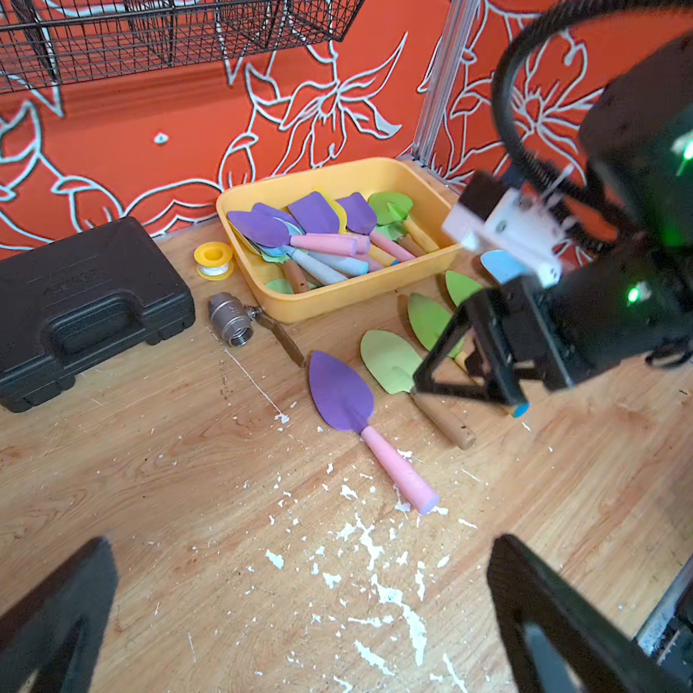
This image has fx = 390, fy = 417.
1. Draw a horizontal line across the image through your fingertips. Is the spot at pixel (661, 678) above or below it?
below
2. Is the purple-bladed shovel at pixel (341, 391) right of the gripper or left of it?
right
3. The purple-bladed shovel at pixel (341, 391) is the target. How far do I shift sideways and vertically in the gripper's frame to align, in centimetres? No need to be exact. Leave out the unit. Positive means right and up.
[5, -19]
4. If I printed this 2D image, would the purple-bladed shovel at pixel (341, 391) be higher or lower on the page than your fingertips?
higher
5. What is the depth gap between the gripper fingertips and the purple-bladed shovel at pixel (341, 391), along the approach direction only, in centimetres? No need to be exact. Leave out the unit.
34
